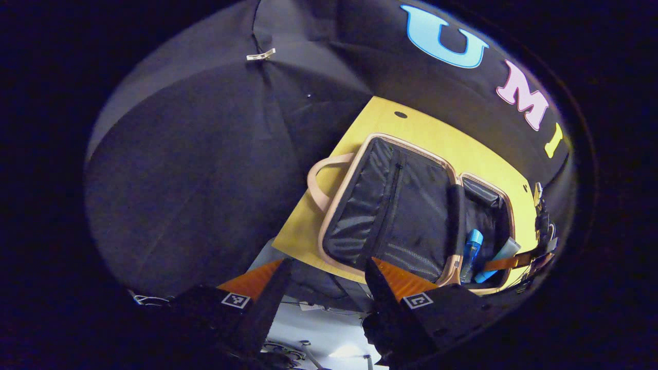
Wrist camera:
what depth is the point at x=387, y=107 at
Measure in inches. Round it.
about 24in
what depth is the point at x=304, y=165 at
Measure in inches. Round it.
about 30in
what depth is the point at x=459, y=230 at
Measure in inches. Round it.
about 9in
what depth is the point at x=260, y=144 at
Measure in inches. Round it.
about 20in
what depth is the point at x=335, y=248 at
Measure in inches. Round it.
about 9in
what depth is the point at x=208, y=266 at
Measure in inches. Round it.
about 18in
